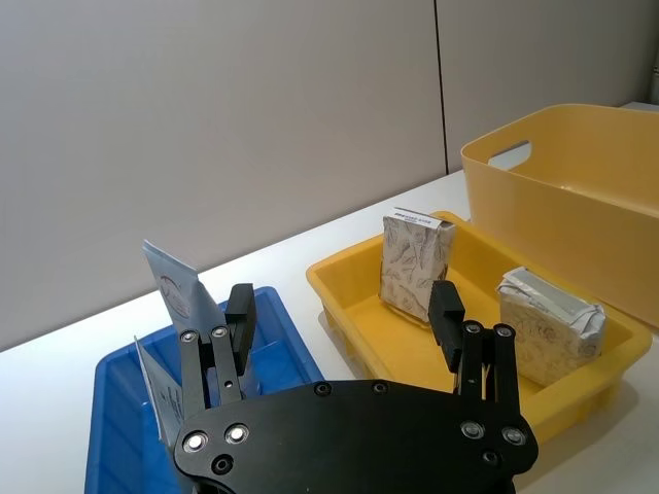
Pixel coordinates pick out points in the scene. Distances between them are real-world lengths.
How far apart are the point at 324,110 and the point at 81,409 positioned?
47.3 centimetres

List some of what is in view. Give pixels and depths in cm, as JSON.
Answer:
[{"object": "carton", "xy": [414, 261], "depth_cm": 39.0}, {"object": "pack", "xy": [551, 323], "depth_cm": 28.6}]

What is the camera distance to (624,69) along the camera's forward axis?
2.619 ft

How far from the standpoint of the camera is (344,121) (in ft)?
1.97

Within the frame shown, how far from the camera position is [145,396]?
1.333 ft

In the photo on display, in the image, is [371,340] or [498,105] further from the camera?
[498,105]

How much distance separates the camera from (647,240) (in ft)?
1.06

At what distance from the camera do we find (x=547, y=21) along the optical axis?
25.65 inches

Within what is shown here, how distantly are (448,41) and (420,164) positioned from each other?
7.74 inches

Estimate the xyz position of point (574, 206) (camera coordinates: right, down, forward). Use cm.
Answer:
(22.0, -3.8, 35.9)

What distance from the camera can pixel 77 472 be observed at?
1.188 ft

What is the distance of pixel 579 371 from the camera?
27.7 cm

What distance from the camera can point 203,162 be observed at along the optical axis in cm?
52.9

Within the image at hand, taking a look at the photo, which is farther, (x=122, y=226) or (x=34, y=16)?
(x=122, y=226)

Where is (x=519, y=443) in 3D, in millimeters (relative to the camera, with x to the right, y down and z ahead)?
(50, 51, 106)

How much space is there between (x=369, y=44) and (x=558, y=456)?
52.4 centimetres

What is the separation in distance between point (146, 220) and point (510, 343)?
0.49 metres
